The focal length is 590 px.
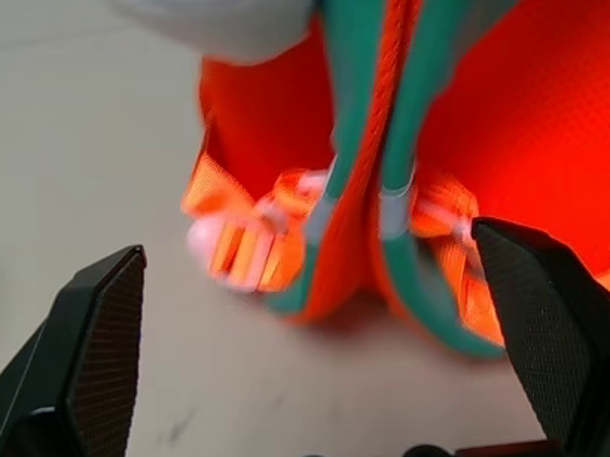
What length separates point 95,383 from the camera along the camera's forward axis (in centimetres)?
8.9

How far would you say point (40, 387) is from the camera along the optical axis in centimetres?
8.0

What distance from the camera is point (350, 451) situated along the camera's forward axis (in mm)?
263

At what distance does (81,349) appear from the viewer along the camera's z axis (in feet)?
0.283

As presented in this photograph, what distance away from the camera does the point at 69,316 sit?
9.3 cm
